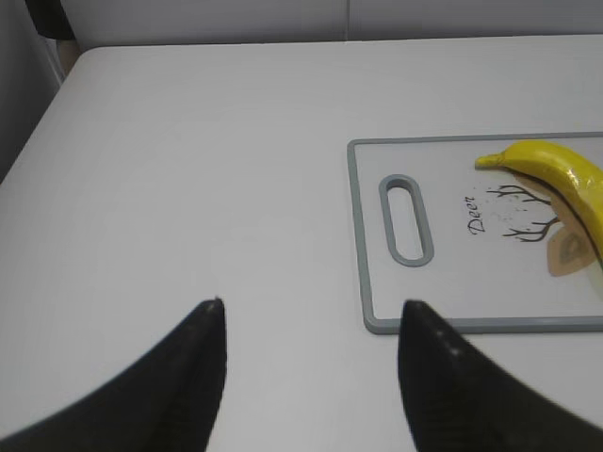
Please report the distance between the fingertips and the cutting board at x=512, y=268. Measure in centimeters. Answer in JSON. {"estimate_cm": 33.3}
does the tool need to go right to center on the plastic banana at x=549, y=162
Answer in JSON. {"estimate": true}
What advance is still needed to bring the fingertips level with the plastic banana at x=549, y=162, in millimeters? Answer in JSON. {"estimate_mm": 333}
